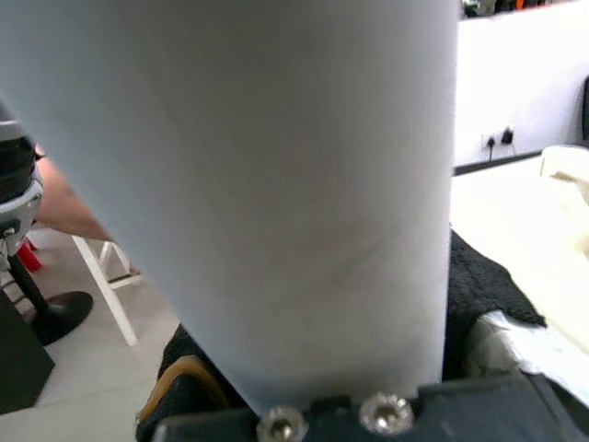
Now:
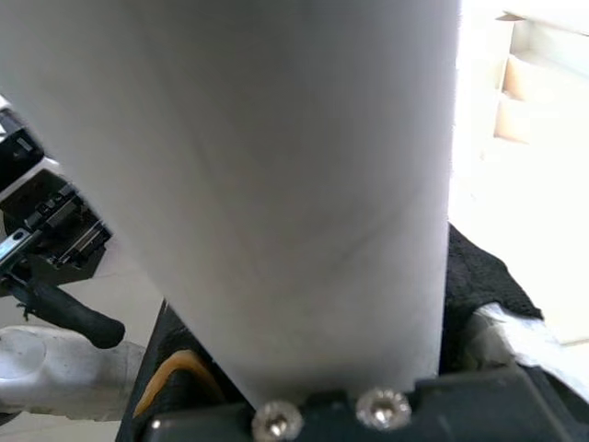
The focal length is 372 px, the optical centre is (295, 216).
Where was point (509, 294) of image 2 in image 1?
on the gripper
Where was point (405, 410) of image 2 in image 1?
moved
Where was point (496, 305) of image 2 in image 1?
moved
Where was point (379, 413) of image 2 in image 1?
moved
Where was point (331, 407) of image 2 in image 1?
on the gripper
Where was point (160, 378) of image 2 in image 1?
on the gripper
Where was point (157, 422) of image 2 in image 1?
on the gripper
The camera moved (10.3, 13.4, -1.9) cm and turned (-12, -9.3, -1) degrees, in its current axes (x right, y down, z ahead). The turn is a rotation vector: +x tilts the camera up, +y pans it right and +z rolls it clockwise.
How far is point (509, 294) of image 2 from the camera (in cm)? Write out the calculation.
In image 1: it moves with the camera, so can't triangulate
Depth ~ 6.6 cm
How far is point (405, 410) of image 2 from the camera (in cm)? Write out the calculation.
In image 1: it moved, so can't triangulate
Depth ~ 5.7 cm
